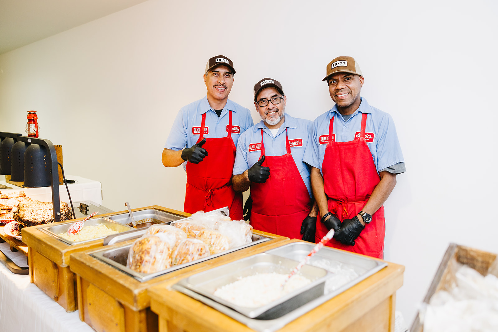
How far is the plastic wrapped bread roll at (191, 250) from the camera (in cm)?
113.2
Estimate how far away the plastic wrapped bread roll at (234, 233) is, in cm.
133.6
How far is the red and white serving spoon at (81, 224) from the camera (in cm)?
152.1
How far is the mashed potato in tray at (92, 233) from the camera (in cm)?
155.3
